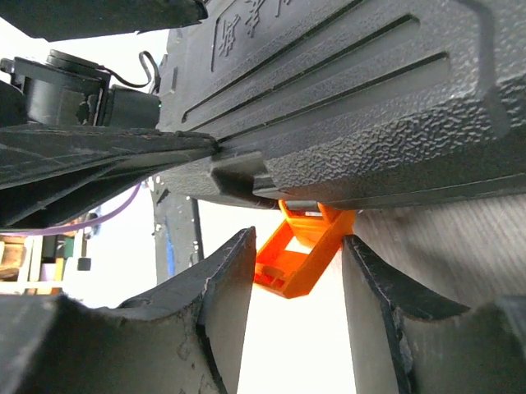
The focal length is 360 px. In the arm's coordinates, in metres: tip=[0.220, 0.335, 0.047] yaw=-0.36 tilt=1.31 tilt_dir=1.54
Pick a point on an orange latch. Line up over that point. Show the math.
Orange latch: pixel (288, 271)
Spot straight below the gripper: (297, 238)
Gap right in the image ≈ 0.001 m
Gap up in the image ≈ -0.014 m
Image right, in the arm's axes = (cos(yaw), sin(yaw)) = (cos(-0.36), sin(-0.36)) = (0.936, -0.352)
Image up, in the arm's axes = (-sin(yaw), cos(yaw)) = (0.352, 0.936)
Move = gap right * image right + gap up * image up = 0.001 * (0.936, -0.352) + (-0.014) * (0.352, 0.936) = (-0.004, -0.013) m
Goal = tip + move = (0.220, 0.335) + (-0.004, -0.013) = (0.216, 0.322) m
Length of the move = sqrt((-0.004)^2 + (-0.013)^2) = 0.014 m
Lined up to begin with (within 0.02 m)? 0.014 < 0.02, so yes
